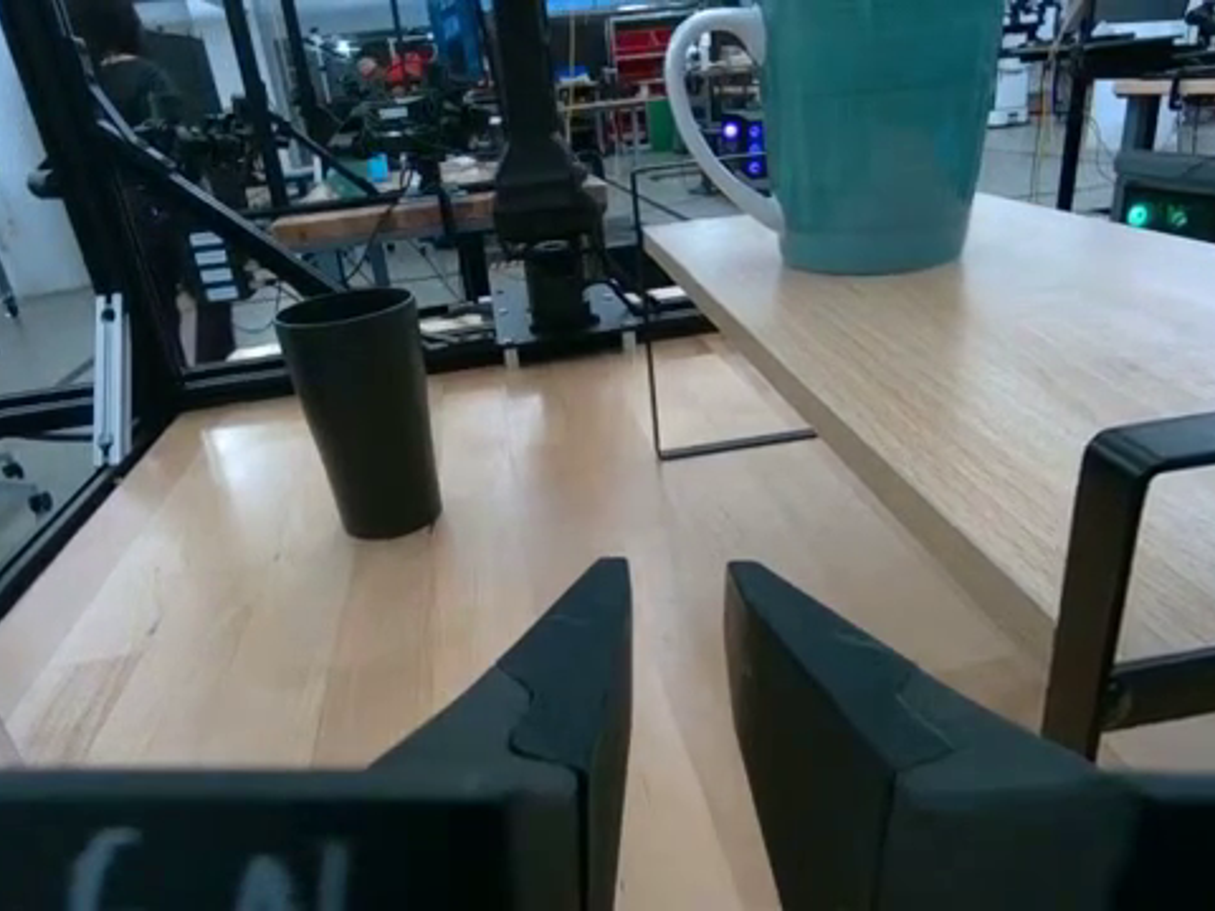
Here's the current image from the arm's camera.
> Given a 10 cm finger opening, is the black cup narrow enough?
Yes
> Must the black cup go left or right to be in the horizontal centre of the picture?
Right
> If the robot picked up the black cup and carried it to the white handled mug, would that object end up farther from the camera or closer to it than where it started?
Closer
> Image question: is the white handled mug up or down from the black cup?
Up
